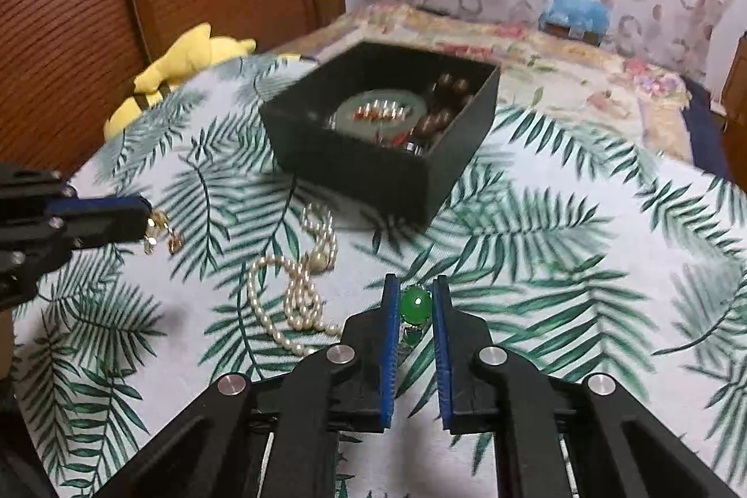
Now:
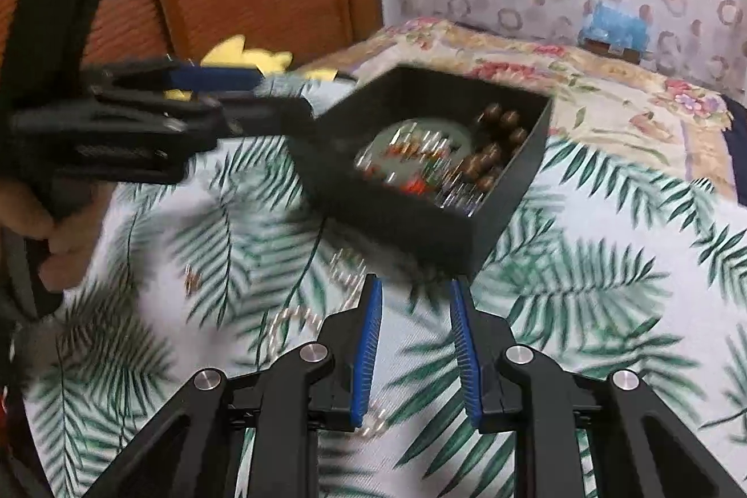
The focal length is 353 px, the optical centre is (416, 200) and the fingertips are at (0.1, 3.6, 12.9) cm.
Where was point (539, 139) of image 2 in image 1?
[486, 101]
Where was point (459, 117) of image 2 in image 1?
[416, 88]
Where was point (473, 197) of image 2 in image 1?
[425, 149]
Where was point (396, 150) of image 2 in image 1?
[359, 115]
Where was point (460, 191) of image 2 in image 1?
[414, 145]
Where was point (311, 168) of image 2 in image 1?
[282, 134]
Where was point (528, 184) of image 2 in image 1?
[478, 142]
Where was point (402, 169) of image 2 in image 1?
[364, 130]
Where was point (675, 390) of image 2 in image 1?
[624, 319]
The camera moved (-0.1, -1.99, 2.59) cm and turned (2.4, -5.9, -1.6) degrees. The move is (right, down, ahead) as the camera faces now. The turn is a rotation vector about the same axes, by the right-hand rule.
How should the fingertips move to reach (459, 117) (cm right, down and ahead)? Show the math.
In image 1: (416, 88)
Lens distortion: too large to triangulate
Estimated depth: about 26.6 cm
Right of the camera: about 3.4 cm
Down from the camera: about -6.4 cm
Offset = (right, down, depth) - fingertips = (3.4, -6.4, 26.6) - (0.1, 3.6, 12.9) = (3.3, -10.0, 13.7) cm
Between the fingers? no
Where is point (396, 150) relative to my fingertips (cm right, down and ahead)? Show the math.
In image 1: (359, 115)
Lens distortion: too large to triangulate
Estimated depth: about 24.9 cm
Right of the camera = (x - centre x) * depth / focal length = (396 - 416) * 24.9 / 353 = -1.4 cm
Down from the camera = (y - centre y) * depth / focal length = (150 - 200) * 24.9 / 353 = -3.5 cm
Offset = (right, down, depth) - fingertips = (-1.4, -3.5, 24.9) - (0.1, 3.6, 12.9) = (-1.5, -7.1, 12.0) cm
Between the fingers? no
